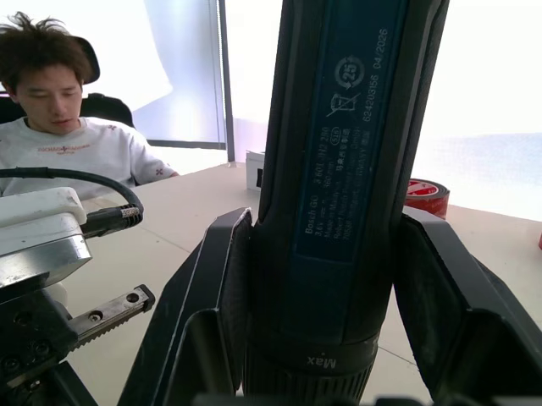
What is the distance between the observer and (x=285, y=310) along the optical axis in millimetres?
79

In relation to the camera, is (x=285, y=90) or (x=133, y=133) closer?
(x=285, y=90)

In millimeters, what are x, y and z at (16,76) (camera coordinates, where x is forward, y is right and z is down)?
(801, -627, -308)

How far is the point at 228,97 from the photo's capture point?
3.345ft

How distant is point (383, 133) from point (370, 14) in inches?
0.91

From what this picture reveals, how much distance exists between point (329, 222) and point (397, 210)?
0.017 metres

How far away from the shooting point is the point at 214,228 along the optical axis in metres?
0.076

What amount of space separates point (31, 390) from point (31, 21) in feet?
3.440

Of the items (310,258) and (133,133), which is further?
(133,133)

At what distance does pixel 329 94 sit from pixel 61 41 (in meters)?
1.000

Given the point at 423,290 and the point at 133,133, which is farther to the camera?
the point at 133,133

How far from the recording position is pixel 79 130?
0.918m

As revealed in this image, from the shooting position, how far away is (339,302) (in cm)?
7.6

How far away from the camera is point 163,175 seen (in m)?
1.037

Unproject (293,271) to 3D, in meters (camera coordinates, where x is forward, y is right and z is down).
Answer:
(0.076, 0.006, 0.016)

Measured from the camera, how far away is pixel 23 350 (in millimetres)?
120

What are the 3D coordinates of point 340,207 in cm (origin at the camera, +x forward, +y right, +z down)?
(7.0, 1.5, 0.2)

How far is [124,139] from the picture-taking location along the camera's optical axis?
0.982 metres

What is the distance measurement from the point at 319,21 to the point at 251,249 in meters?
0.054

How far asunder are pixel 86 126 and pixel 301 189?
103.8 centimetres

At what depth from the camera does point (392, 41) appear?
6.2 centimetres
